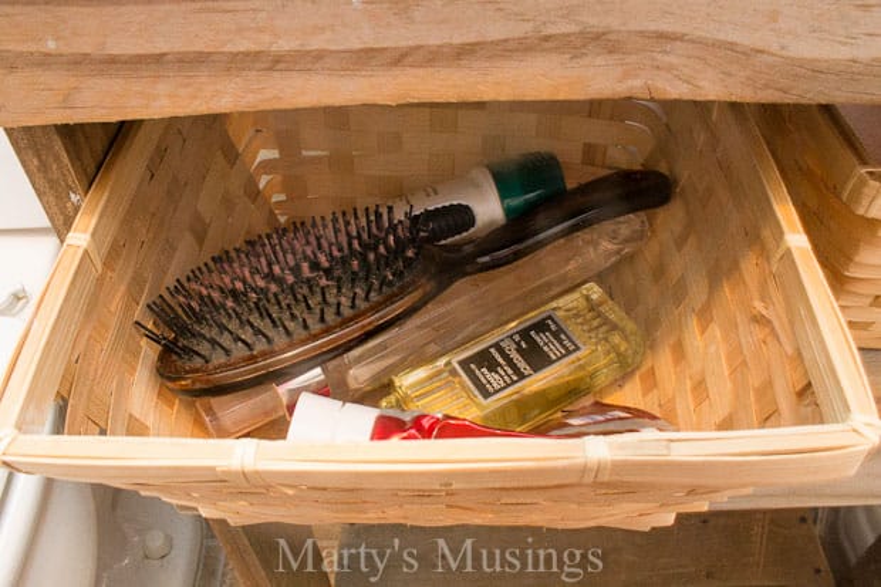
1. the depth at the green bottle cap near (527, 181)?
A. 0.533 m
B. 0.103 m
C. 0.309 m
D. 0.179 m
A
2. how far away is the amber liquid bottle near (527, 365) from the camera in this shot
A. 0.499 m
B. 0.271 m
A
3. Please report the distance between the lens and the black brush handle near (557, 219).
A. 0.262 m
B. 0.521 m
B
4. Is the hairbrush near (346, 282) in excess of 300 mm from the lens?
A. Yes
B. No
A
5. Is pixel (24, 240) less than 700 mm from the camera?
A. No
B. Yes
B
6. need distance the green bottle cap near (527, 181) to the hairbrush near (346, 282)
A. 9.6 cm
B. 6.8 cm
A
